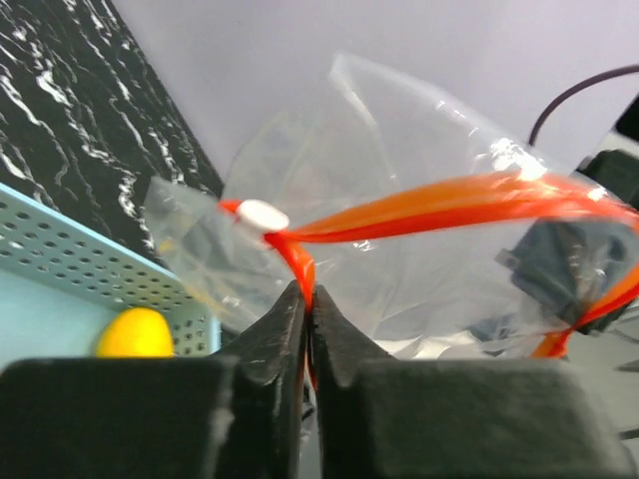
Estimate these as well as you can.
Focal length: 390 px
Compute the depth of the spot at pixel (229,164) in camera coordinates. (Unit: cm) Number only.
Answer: 74.2
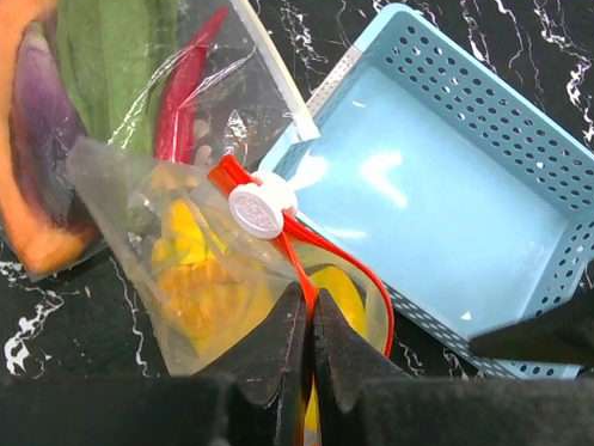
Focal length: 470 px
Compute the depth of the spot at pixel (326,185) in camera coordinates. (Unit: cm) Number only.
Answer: 43.4
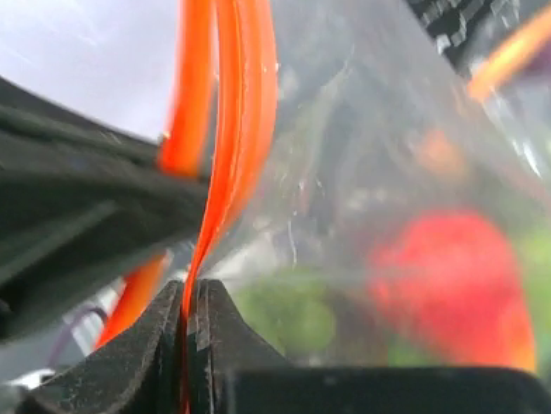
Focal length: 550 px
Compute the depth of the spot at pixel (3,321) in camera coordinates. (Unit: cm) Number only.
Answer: 14.9
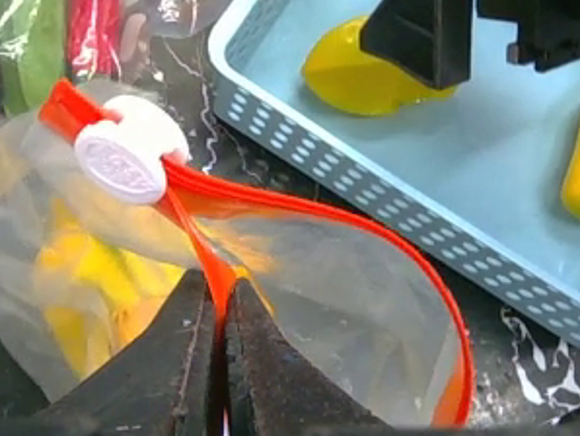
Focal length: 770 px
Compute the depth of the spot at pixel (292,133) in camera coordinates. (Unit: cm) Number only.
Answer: 41.0
